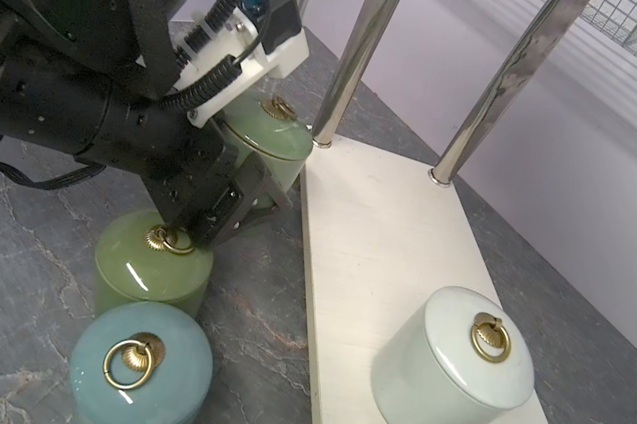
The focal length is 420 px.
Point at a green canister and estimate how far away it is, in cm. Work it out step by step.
Pixel: (152, 265)
Edges: (95, 262), (212, 263)
Span in the image = sqrt((212 - 95)^2 + (263 - 262)^2) = 117 px
Real span: about 7.4 cm
Depth = focal length * real span / span in the image = 420 * 7.4 / 117 = 26.6 cm
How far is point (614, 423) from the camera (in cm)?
46.9
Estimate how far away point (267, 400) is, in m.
0.33
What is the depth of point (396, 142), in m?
0.68
